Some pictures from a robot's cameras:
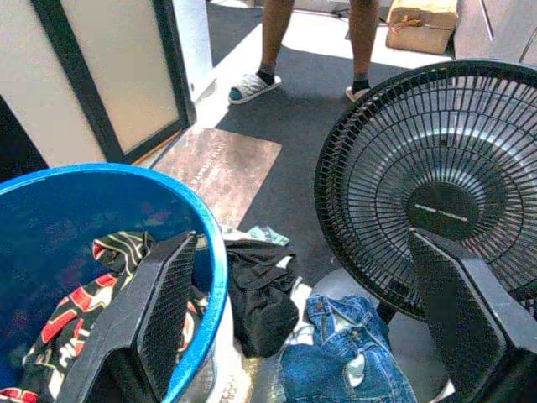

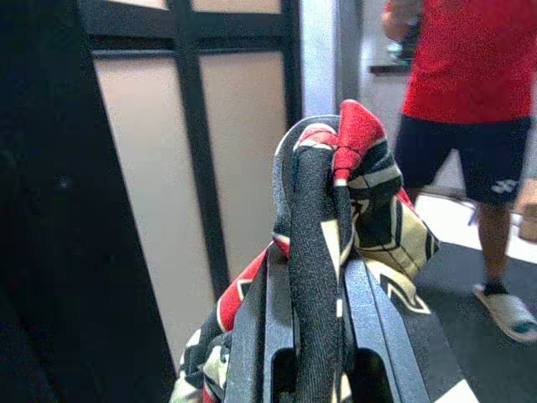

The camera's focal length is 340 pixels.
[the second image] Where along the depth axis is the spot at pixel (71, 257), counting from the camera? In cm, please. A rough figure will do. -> 35
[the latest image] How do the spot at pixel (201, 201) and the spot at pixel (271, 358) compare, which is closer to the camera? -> spot at pixel (271, 358)
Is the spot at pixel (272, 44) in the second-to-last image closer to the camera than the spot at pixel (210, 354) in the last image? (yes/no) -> No.
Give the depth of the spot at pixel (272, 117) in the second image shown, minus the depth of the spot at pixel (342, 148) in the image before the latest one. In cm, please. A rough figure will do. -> 53
